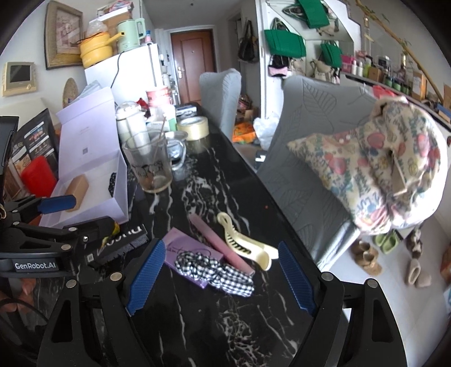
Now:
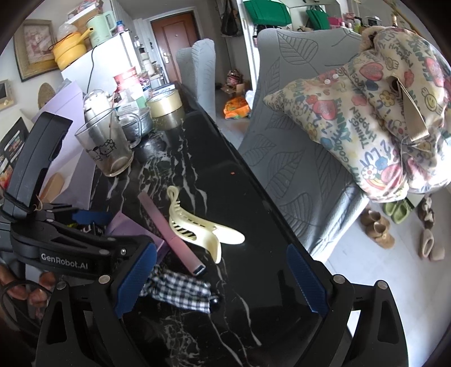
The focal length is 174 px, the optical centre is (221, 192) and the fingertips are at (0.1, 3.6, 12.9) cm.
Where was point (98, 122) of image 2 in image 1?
[152, 143]
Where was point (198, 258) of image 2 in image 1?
[251, 267]
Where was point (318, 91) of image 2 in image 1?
[334, 149]
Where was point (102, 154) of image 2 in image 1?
[149, 172]
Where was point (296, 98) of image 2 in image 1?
[317, 153]
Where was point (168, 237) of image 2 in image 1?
[226, 252]
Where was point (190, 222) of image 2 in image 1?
[247, 242]
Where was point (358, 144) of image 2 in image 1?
[357, 194]
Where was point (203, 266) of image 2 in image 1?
[254, 272]
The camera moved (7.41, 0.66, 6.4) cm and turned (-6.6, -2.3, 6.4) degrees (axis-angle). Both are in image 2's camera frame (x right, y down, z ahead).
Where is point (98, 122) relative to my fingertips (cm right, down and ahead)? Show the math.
Match in image 1: (152, 143)
Lens distortion: too large to triangulate
Estimated depth: about 20.4 cm
Right of the camera: about -19.1 cm
Down from the camera: about -10.8 cm
From the fingertips = (right, down, depth) - fingertips = (-19.1, -10.8, 20.4) - (0.1, 3.6, 12.9) = (-19.2, -14.4, 7.5) cm
Would the fingertips close on that exact spot? no
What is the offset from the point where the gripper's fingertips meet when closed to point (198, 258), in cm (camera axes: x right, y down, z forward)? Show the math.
Match in image 1: (251, 267)
Lens distortion: too large to triangulate
Estimated depth: about 14.2 cm
Right of the camera: about -2.0 cm
Down from the camera: about 5.7 cm
From the fingertips = (right, down, depth) - fingertips = (-2.0, 5.7, 14.2) - (0.1, 3.6, 12.9) = (-2.1, 2.1, 1.3) cm
Would the fingertips close on that exact spot? no
